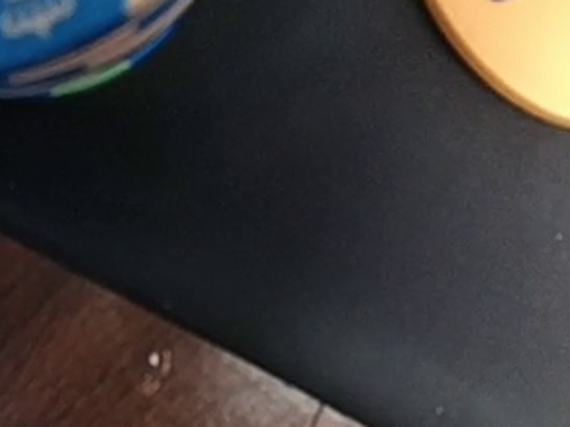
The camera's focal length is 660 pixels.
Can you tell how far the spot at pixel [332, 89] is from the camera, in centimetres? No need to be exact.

8 centimeters

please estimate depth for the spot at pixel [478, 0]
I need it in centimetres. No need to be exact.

8 centimeters

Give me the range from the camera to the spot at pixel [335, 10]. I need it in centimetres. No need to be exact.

8 centimeters

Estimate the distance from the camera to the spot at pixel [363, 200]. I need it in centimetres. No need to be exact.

8 centimeters

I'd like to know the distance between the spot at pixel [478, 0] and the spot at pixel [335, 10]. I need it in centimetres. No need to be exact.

2 centimeters

